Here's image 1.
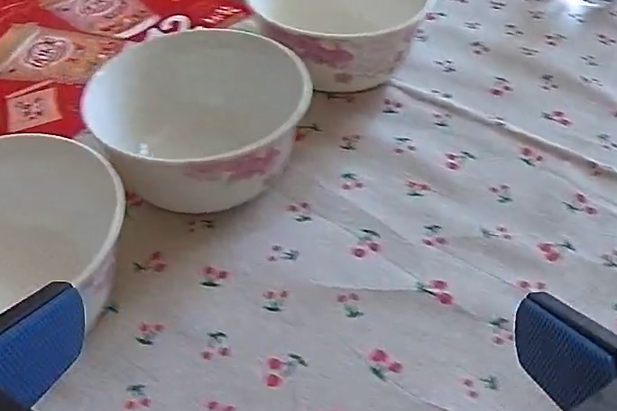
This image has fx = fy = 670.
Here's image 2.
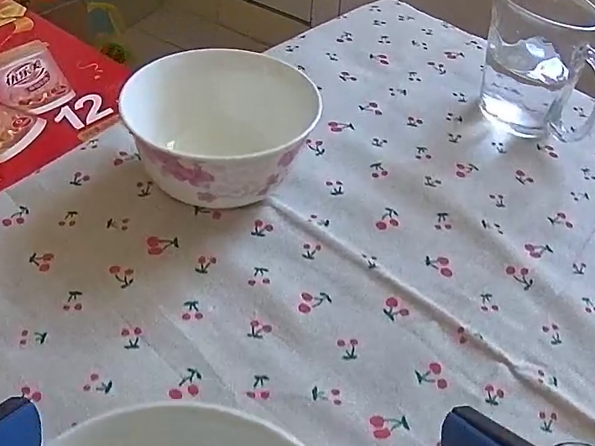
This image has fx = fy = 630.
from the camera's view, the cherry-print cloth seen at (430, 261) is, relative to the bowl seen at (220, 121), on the right.
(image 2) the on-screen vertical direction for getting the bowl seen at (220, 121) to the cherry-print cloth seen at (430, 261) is down
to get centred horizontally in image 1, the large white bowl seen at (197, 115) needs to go right.
